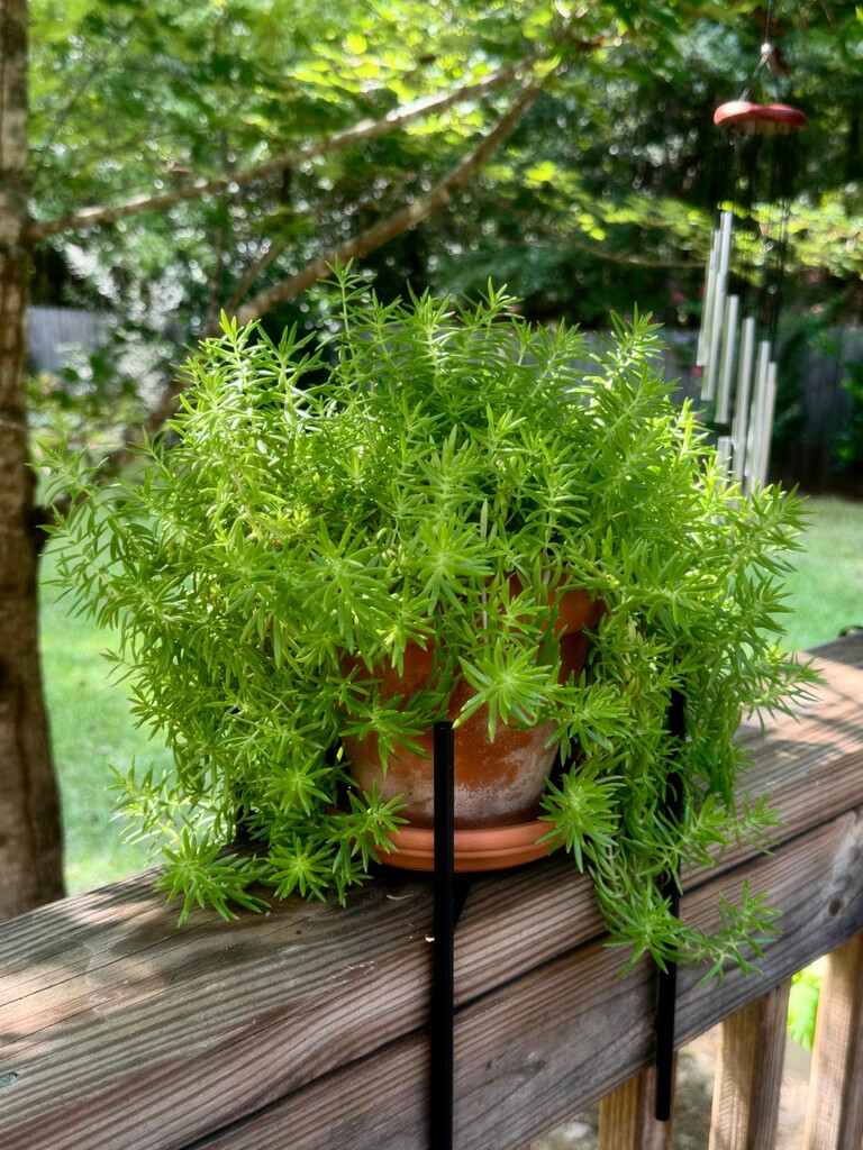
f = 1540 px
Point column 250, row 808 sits 40.2 inches from the camera.
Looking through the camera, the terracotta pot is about 38.7 inches away.
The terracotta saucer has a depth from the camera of 39.0 inches.
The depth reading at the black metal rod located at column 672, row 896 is 40.8 inches.
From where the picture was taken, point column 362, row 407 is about 38.1 inches away.
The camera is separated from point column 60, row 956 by 37.2 inches.
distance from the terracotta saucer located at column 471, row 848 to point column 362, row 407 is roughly 11.5 inches
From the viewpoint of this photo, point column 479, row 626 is 36.7 inches away.
